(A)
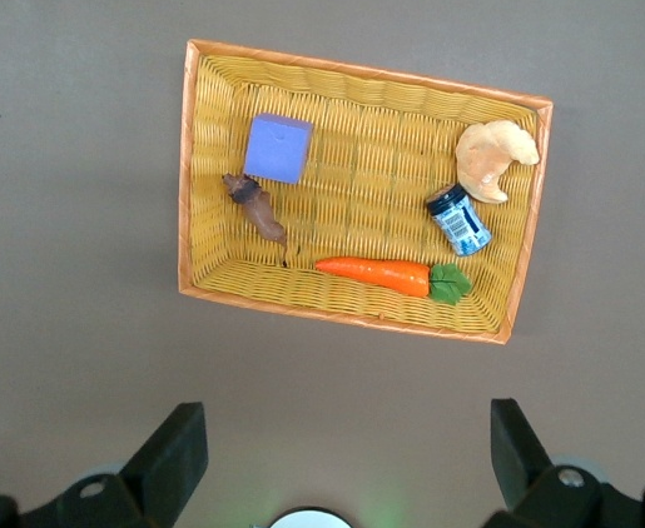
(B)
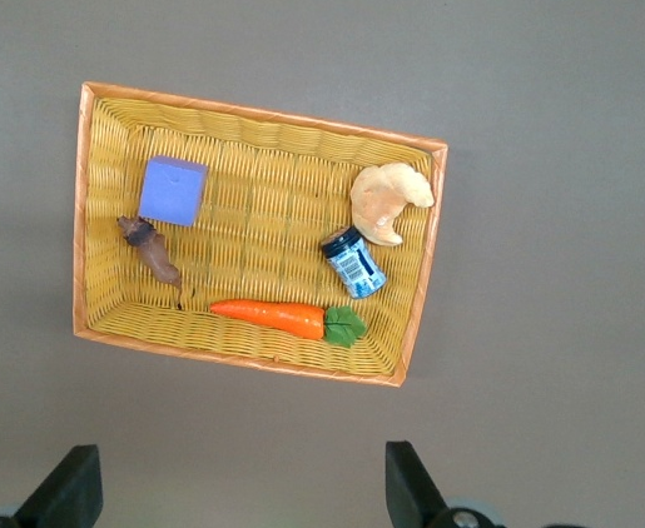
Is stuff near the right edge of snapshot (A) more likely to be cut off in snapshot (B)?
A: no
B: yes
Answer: A: no
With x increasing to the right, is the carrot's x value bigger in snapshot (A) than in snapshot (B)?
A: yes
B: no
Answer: A: yes
